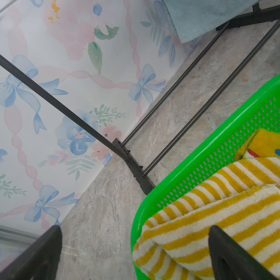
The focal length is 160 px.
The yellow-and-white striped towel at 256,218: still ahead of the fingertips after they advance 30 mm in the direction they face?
yes

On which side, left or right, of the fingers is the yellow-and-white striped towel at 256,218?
right

